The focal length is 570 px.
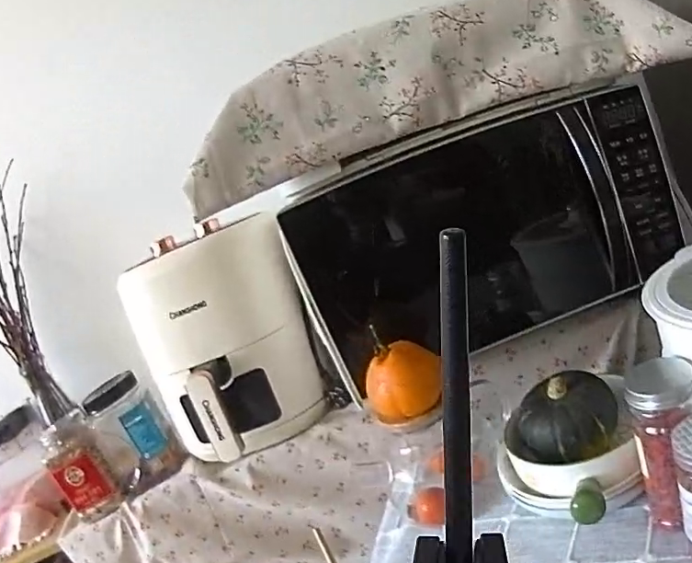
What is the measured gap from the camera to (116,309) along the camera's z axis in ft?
3.15

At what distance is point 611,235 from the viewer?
24.11 inches

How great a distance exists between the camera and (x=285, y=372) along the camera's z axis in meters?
0.73

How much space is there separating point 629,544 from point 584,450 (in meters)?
0.10

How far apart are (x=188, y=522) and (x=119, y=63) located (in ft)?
2.47

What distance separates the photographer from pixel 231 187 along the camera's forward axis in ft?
1.84

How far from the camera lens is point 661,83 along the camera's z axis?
0.80m

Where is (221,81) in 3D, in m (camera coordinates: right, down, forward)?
(-0.215, -0.337, 0.893)

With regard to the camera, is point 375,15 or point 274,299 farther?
point 375,15

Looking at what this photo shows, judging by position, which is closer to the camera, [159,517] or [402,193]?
[402,193]

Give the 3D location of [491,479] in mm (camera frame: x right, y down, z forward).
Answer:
(158, 217, 581)

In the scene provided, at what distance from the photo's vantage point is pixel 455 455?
0.360ft

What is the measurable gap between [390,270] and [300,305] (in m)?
0.18

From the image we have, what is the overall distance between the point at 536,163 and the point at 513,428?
0.29m

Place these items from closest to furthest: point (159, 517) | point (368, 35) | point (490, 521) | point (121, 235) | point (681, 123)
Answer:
point (490, 521), point (368, 35), point (159, 517), point (681, 123), point (121, 235)

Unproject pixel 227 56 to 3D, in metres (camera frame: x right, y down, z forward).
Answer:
(-0.209, -0.379, 0.886)

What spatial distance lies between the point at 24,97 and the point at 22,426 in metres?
0.63

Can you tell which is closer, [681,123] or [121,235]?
[681,123]

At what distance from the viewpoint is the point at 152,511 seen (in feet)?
2.37

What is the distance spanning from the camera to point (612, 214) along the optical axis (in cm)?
60.7

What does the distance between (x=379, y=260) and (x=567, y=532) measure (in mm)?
346

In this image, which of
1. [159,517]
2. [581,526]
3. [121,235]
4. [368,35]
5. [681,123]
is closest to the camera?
[581,526]

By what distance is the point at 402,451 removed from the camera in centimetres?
55.6
